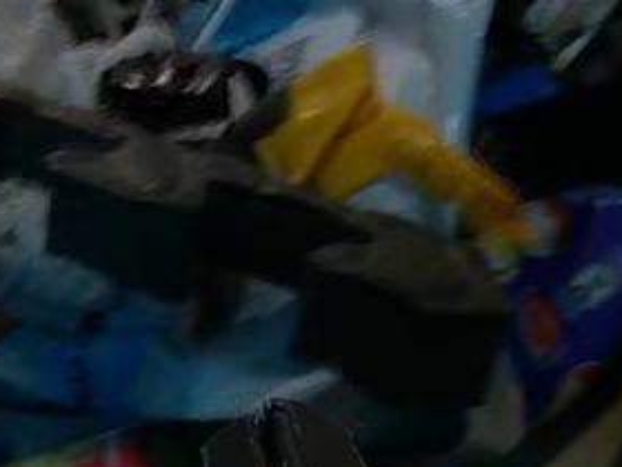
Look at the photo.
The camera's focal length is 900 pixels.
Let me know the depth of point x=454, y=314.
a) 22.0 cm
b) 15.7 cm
b) 15.7 cm
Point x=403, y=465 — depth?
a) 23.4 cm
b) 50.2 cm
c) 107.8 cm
a) 23.4 cm
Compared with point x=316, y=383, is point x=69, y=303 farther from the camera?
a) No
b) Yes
b) Yes
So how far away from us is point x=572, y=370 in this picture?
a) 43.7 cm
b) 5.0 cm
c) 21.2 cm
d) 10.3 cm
c) 21.2 cm
